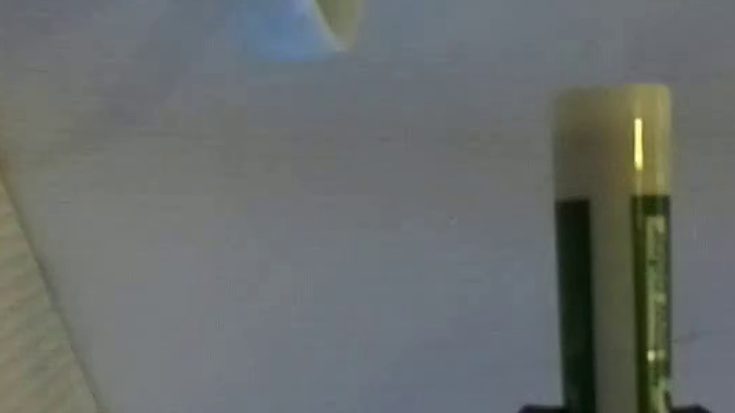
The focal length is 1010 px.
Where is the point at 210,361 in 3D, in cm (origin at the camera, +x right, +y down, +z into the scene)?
(-4.9, 4.9, 32.1)

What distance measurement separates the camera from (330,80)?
0.954 feet

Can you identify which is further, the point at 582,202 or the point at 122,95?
the point at 122,95

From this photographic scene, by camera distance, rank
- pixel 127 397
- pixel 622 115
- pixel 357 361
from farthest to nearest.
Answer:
pixel 127 397 → pixel 357 361 → pixel 622 115

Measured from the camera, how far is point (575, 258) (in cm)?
14.8

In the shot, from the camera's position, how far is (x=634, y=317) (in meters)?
0.144

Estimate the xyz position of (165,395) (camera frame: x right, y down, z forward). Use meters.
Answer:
(-0.066, 0.062, 0.329)

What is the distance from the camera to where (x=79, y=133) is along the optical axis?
31.5 centimetres

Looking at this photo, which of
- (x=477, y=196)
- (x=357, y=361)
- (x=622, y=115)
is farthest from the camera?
(x=357, y=361)

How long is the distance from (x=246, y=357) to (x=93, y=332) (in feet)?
0.171

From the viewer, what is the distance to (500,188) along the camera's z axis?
285 mm

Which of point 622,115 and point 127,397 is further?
point 127,397

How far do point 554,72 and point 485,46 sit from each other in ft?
0.065

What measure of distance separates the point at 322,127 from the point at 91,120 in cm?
7.2

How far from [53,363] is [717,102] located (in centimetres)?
21.2

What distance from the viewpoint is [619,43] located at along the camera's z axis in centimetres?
26.9

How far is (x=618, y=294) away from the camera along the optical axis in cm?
14.4

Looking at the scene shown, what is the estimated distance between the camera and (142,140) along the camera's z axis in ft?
1.017

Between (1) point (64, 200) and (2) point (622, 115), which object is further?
(1) point (64, 200)

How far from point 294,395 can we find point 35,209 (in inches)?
3.91

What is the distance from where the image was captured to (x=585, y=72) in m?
0.273

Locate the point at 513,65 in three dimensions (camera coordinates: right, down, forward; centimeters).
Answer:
(3.9, -3.8, 27.7)

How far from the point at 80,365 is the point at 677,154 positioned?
199 mm
